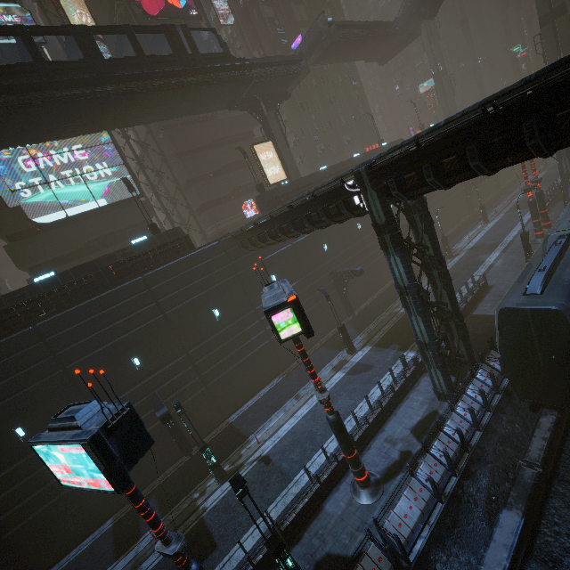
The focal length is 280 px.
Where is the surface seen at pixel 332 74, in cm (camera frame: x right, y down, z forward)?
(752, -3323, 4497)

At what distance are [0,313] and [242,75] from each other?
955 inches

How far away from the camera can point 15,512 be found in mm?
14625

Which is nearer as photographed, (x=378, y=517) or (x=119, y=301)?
(x=378, y=517)

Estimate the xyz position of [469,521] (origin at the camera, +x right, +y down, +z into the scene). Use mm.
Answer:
(6576, 8414, 10141)

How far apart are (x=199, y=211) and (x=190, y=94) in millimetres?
13663

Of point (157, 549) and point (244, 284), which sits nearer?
point (157, 549)

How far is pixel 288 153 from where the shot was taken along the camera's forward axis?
29.0 meters

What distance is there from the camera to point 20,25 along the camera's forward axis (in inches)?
635

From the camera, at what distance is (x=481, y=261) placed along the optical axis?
2705 centimetres

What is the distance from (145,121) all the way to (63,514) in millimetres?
27404

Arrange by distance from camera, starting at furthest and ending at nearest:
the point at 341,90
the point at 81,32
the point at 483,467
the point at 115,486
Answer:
1. the point at 341,90
2. the point at 81,32
3. the point at 483,467
4. the point at 115,486

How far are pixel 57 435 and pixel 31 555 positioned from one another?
53.0ft

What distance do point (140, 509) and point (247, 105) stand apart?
101ft

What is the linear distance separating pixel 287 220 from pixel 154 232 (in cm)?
1107

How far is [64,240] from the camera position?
81.6 feet

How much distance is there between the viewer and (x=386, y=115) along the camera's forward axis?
2997 inches

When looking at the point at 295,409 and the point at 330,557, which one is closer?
the point at 330,557

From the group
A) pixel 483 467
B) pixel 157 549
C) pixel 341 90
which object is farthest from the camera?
pixel 341 90

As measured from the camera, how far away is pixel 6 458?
48.2 feet

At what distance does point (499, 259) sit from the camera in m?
25.8

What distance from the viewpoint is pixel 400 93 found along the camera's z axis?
72.1m

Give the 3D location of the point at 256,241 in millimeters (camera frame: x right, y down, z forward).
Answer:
(-1943, -2991, 19734)
